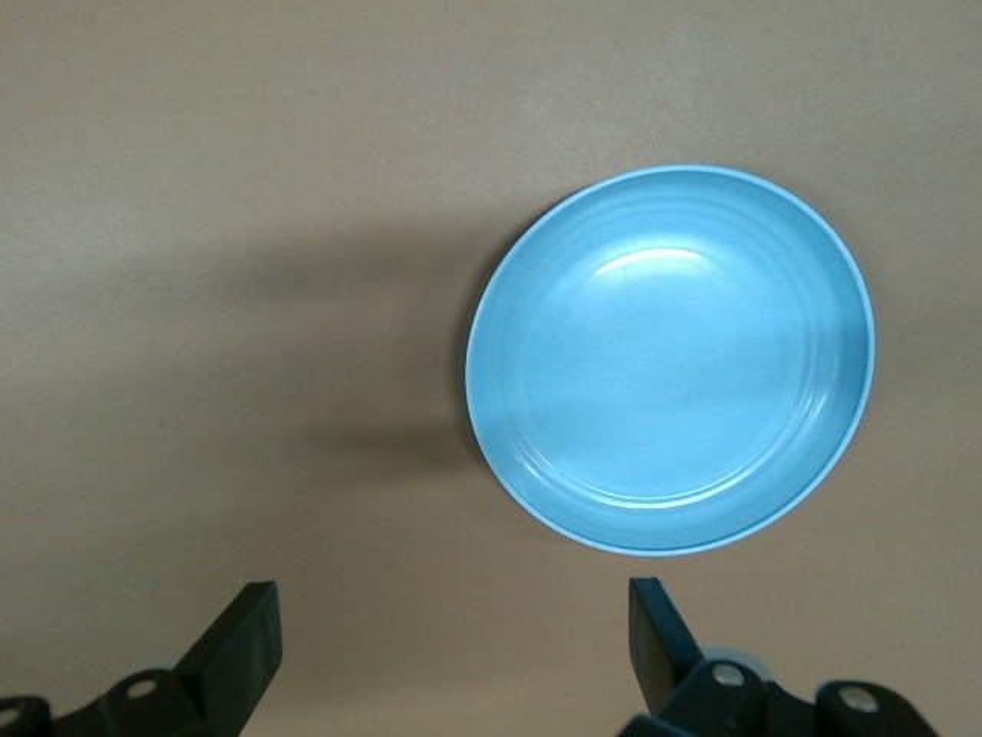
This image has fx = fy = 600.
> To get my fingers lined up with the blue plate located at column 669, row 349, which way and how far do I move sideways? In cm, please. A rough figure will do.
It comes to 10 centimeters right.
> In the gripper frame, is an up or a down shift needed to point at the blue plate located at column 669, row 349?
Move the gripper up.
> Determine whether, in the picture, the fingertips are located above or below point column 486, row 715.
The fingertips appear above point column 486, row 715 in the picture.
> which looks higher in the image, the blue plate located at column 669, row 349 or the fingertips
The blue plate located at column 669, row 349 is higher in the image.
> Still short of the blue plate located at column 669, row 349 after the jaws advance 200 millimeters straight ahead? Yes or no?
no
